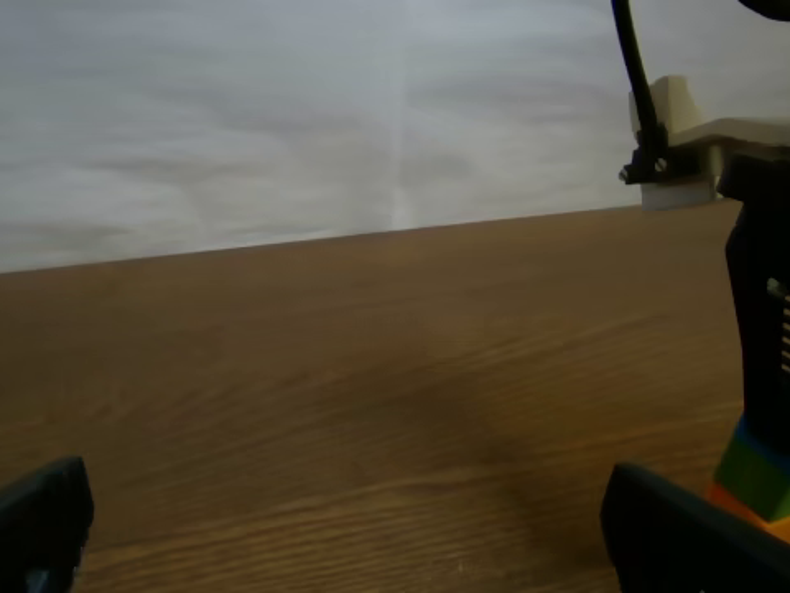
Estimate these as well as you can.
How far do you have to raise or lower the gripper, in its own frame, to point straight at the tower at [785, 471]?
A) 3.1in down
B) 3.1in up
A)
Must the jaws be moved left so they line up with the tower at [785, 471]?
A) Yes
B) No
B)
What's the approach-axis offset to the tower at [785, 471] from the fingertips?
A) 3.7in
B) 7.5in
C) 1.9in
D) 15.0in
A)
